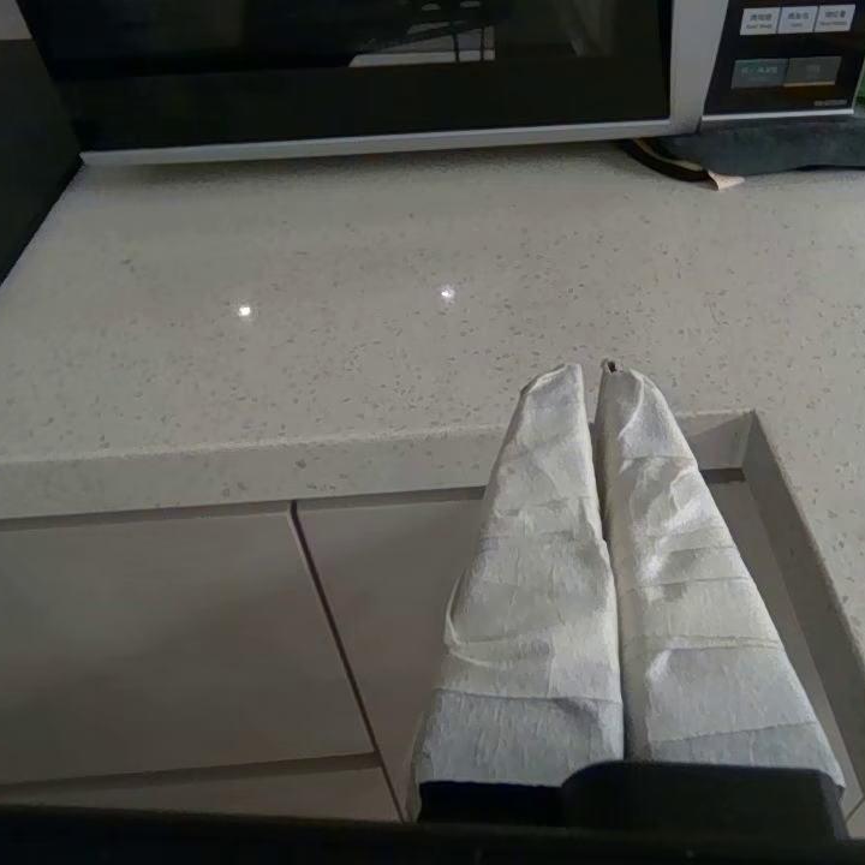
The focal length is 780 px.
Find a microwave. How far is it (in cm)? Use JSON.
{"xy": [196, 79], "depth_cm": 44.6}
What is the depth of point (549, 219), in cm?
47.2
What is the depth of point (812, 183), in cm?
50.0
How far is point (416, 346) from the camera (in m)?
0.388
